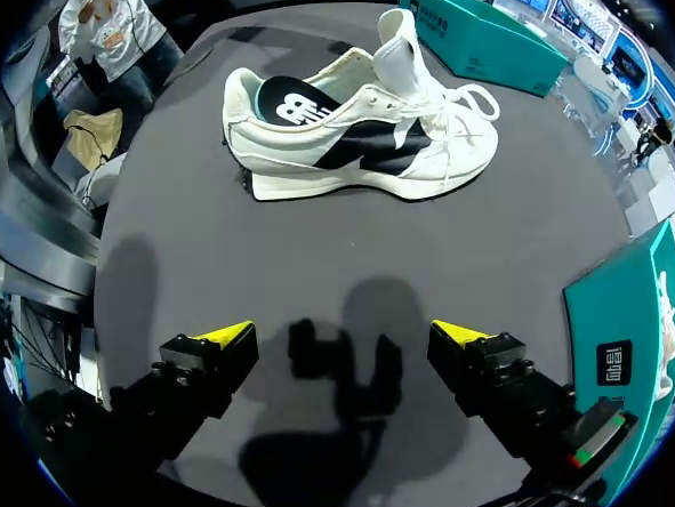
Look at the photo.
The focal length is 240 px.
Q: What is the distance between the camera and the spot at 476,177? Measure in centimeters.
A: 24.8 centimeters
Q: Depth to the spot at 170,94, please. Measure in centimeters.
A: 32.8 centimeters
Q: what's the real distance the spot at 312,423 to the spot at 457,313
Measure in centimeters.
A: 16.4 centimeters
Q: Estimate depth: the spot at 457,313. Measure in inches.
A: 7.9 inches
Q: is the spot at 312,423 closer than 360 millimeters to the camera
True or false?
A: True
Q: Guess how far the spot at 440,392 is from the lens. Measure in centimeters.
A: 17.8 centimeters
